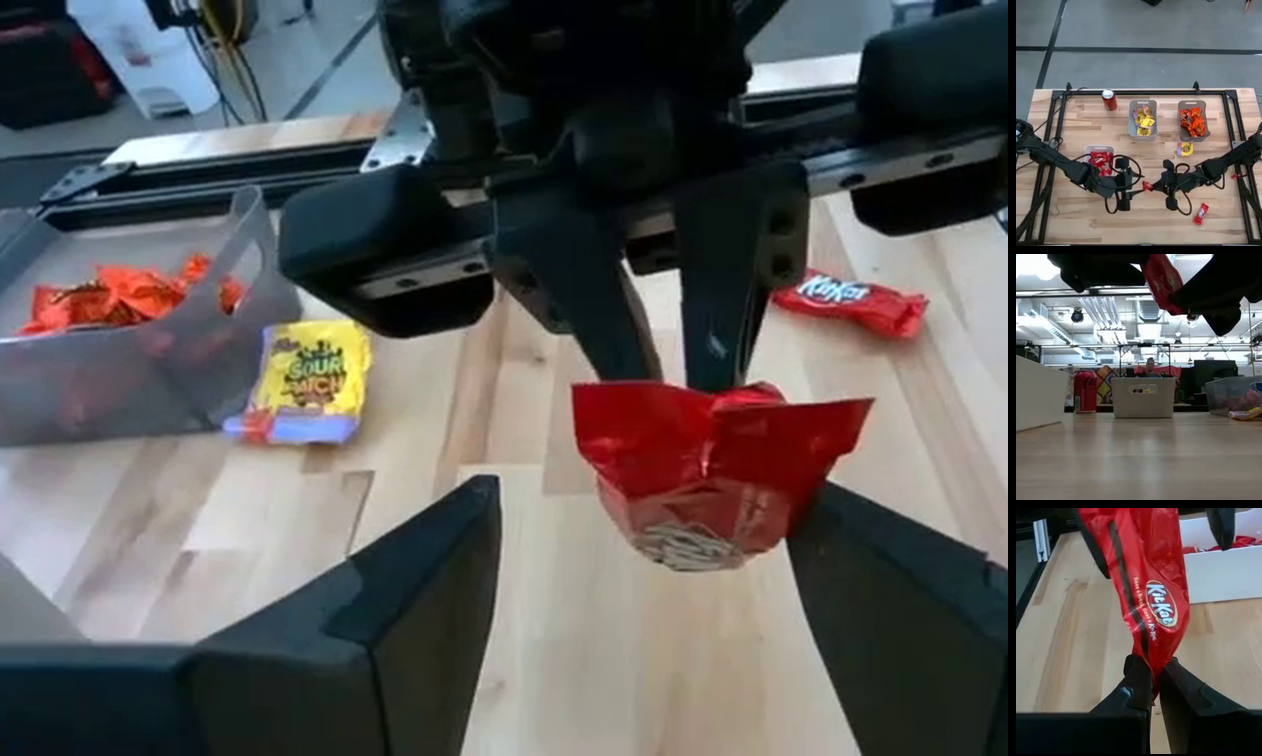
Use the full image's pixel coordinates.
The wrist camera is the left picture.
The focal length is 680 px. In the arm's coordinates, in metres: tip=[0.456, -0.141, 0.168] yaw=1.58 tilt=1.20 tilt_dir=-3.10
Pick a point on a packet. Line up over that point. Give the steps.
Packet: at (715, 473)
Spot straight below the gripper: (646, 502)
Error right in the picture ≈ 0.009 m
Error up in the picture ≈ -0.008 m, after correcting for the viewing angle (in raw pixels, the point is above the landing spot)
Picture right, in the arm's axes = (cos(yaw), sin(yaw)) = (cos(1.58), sin(1.58)) = (-0.009, 1.000)
Picture up, in the arm's axes = (-sin(yaw), cos(yaw)) = (-1.000, -0.009)
Move = error right × picture right + error up × picture up = 0.009 × (-0.009, 1.000) + (-0.008) × (-1.000, -0.009) = (0.008, 0.009) m
Goal = tip + move = (0.456, -0.141) + (0.008, 0.009) = (0.464, -0.132) m
Distance to move = √(0.008² + 0.009²) = 0.012 m
Lined up before moving (within 0.02 m)? 0.012 < 0.02, so yes
